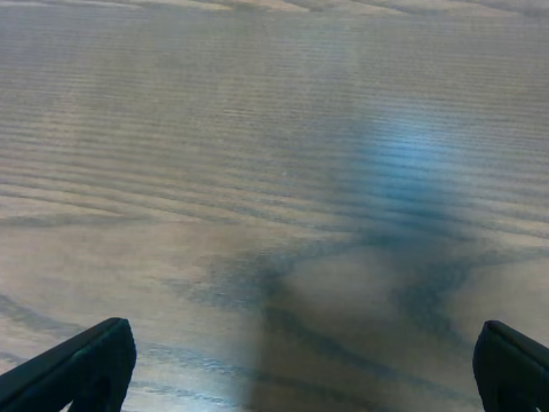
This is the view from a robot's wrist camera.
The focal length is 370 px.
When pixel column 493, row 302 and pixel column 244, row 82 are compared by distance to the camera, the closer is pixel column 493, row 302.
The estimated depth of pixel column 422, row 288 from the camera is 0.188 m.
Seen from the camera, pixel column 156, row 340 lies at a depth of 0.195 m.
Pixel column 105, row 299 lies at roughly 0.207 m from the camera.
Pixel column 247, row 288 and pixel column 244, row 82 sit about 0.143 m from each other.
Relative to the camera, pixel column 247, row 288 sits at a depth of 0.199 m.
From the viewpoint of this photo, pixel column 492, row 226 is 0.196 m away.
